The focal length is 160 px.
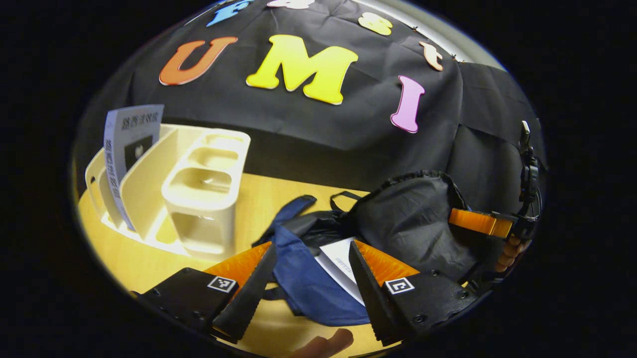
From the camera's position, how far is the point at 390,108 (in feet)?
1.716

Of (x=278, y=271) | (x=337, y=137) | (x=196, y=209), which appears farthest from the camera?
(x=337, y=137)

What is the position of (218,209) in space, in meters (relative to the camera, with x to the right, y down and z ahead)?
(-0.114, 0.036, 0.152)

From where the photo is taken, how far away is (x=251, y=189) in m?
0.450

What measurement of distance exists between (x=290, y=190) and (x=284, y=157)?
5.09 inches

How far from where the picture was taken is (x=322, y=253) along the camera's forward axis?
0.255 m

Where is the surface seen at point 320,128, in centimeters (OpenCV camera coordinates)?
(0.9, -20.7, 51.2)

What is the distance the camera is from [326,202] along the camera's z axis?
20.80 inches

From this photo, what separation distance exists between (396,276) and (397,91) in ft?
2.326

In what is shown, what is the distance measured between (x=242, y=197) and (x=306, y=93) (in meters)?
0.422

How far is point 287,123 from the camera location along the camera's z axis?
0.479m

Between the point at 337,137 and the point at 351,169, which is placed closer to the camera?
the point at 337,137

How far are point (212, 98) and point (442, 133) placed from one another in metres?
0.993

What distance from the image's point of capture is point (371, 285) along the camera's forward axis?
6.9 centimetres

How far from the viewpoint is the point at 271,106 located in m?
0.443

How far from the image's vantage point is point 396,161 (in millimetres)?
640

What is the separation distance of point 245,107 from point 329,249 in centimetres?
50.9

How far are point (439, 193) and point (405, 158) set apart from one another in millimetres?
475

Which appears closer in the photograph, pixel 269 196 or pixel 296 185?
pixel 269 196

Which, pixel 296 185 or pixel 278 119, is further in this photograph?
pixel 296 185

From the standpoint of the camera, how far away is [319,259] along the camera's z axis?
0.253 m

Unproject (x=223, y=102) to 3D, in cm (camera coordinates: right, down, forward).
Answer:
(-30.8, -29.3, 38.8)

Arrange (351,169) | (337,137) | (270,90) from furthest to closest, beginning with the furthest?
1. (351,169)
2. (337,137)
3. (270,90)
